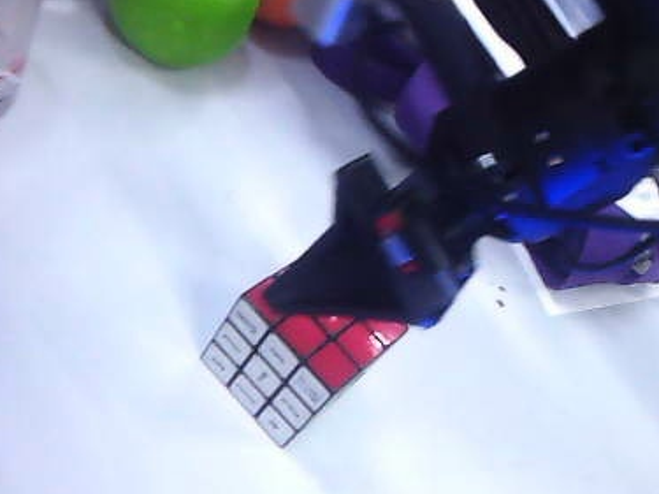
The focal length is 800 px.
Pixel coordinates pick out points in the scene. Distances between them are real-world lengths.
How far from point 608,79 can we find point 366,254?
10.0cm

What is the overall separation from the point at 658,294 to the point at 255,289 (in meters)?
0.343

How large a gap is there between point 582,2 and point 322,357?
0.426 meters

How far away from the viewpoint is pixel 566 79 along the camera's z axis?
0.858ft

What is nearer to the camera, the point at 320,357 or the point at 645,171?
the point at 645,171

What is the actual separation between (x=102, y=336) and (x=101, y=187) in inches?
3.24

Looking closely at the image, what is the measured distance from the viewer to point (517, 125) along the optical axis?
0.267m

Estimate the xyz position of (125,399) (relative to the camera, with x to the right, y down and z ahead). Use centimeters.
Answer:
(-8.6, 6.5, 34.5)

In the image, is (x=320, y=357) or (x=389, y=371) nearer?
(x=320, y=357)

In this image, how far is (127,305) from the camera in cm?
37.1

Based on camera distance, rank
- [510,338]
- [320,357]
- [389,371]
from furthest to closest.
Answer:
[510,338] > [389,371] > [320,357]

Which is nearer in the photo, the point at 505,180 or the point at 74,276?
the point at 505,180

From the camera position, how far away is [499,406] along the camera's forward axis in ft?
1.414

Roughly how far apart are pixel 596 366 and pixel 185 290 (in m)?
0.259

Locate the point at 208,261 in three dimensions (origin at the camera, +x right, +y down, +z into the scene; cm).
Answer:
(-6.0, 0.7, 40.4)

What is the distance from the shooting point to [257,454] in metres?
0.356

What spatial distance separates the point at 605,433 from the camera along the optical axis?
1.489ft

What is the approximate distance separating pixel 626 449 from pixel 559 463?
55mm

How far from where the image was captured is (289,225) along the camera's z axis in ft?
1.441

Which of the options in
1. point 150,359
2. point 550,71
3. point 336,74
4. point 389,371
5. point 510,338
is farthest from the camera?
point 336,74

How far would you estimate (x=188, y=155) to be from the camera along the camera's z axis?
437 mm

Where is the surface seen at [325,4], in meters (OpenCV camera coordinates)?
(-0.001, -0.082, 0.274)

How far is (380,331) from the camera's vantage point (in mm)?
337
